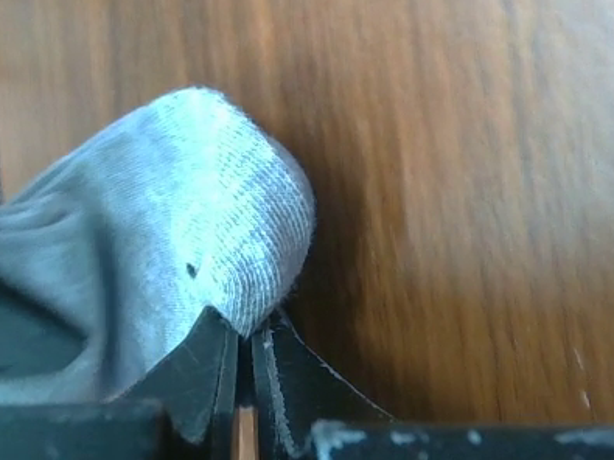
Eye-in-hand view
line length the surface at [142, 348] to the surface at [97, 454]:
14.3 centimeters
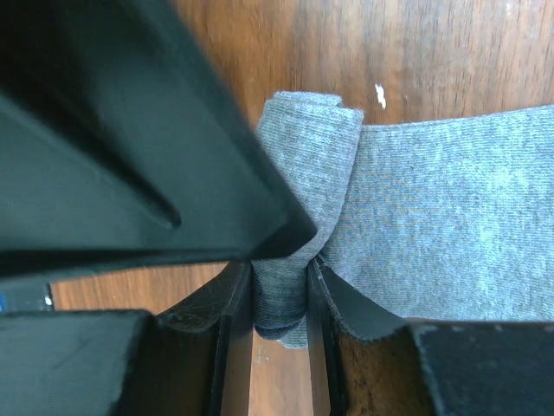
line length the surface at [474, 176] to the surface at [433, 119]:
2.5 centimeters
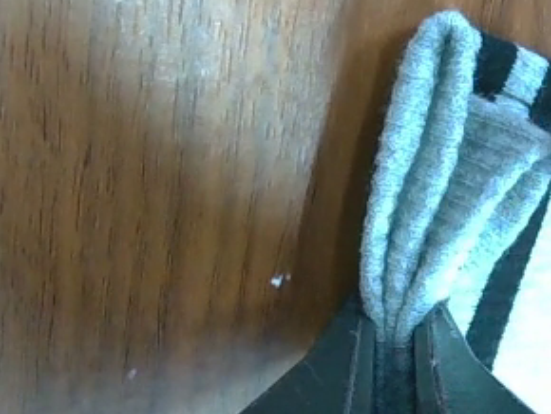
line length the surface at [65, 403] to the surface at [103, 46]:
6.1 centimeters
